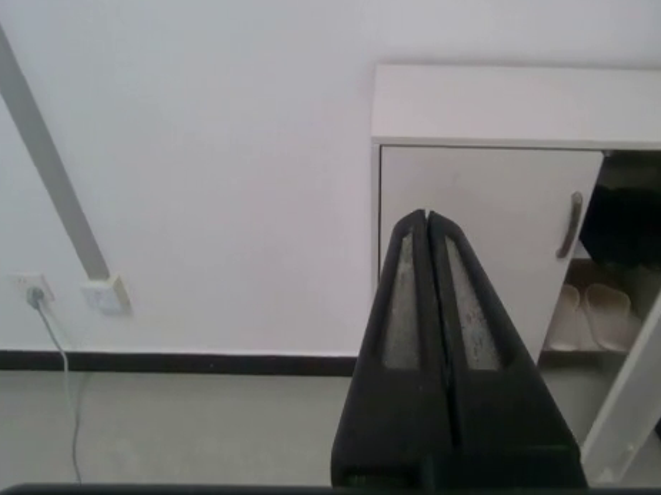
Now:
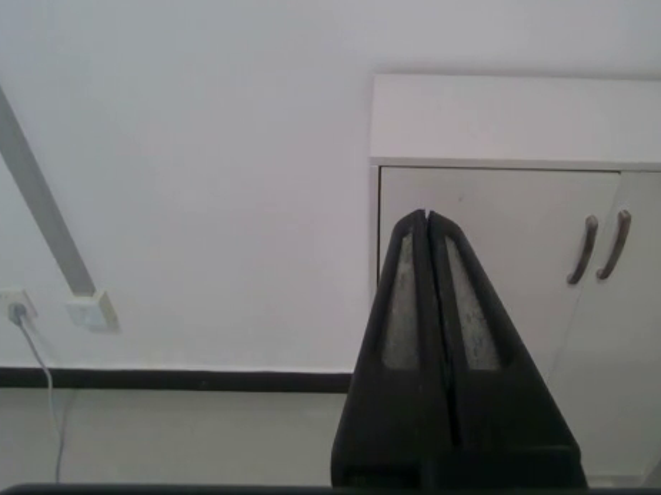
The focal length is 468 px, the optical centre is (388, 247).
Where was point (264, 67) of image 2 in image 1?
[272, 59]
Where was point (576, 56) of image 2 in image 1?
[566, 47]
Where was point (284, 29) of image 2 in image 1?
[291, 23]
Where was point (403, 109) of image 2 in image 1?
[402, 95]
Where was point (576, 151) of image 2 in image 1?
[561, 132]
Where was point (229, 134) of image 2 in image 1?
[238, 123]
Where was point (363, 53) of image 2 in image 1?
[365, 45]
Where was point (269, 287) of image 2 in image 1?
[275, 272]
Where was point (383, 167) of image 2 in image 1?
[384, 146]
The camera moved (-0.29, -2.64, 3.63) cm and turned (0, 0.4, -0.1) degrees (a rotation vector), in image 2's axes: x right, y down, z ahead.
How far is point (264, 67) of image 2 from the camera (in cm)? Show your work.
Same point in image 1: (272, 59)
Lens distortion: small
With the camera's turn undone = (272, 59) rotated by (0, -0.4, 0.1) degrees = (269, 58)
Shift in y = 58 - 67 = -9 px, too small to triangulate
Depth by eye ~ 60.8 cm
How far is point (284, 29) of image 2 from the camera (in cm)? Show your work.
Same point in image 1: (291, 23)
Lens distortion: small
With the camera's turn undone = (291, 23) rotated by (0, -0.4, 0.1) degrees = (288, 22)
Shift in y = 22 - 29 = -7 px, too small to triangulate
Depth by eye ~ 58.1 cm
